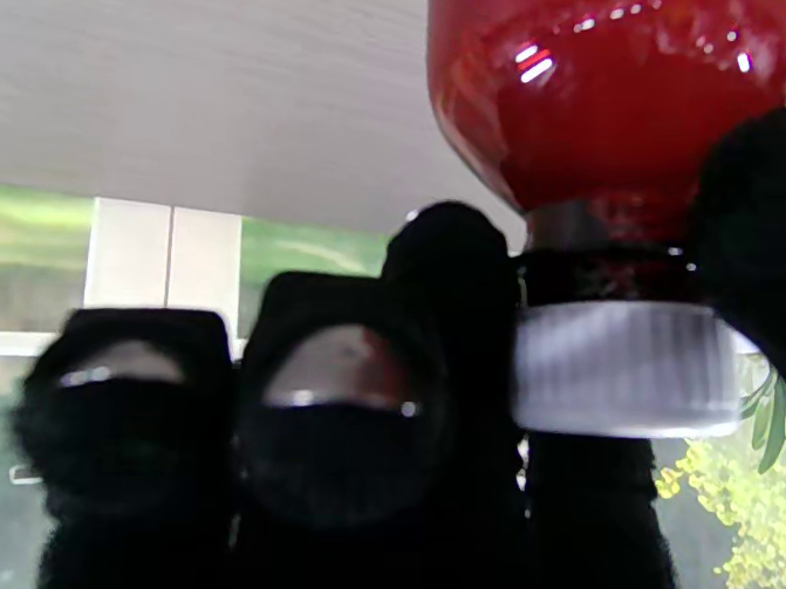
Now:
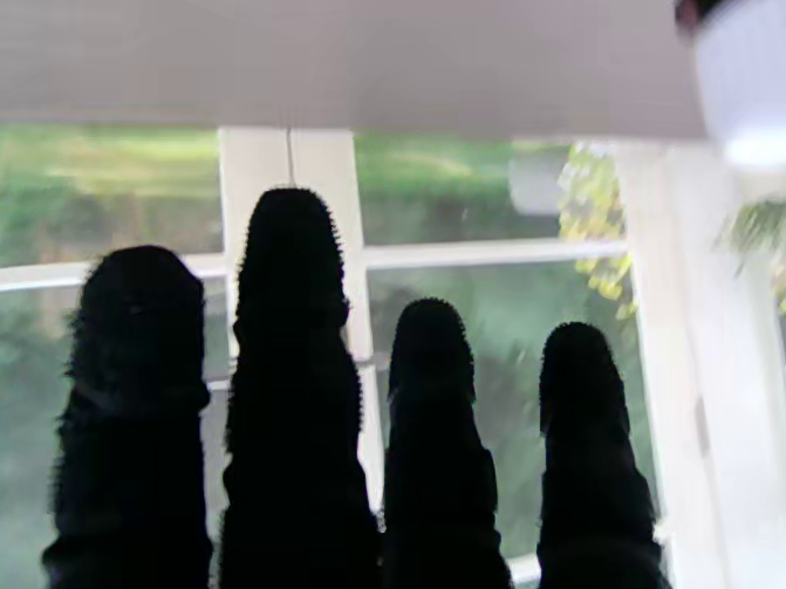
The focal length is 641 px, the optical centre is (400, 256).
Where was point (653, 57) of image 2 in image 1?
hidden
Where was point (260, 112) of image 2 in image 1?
[141, 189]
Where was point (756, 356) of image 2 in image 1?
hidden
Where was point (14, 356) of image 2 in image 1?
out of view
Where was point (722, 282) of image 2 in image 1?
hidden
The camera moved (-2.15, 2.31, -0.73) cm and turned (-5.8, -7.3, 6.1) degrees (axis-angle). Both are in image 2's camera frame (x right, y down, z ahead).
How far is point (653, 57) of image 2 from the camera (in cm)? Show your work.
In image 1: hidden, so can't triangulate
Depth by eye ≈ 35.6 cm
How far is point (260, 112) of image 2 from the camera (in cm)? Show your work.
In image 1: (141, 189)
Lens distortion: small
Without the rotation = (141, 189) rotated by (5.8, 7.3, -6.1) degrees = (220, 150)
Disparity in x = 220 − 260 = -40 px
Pixels from centre = 220 − 400 = -180 px
Depth = (focal length × move right − pixels from centre × move ahead) ÷ disparity = (641 × (-2.15) − (-180) × (-0.73)) ÷ (-40) = (-1378.15 − 131.4) ÷ (-40) = -1509.55 ÷ (-40) = 37.7 cm
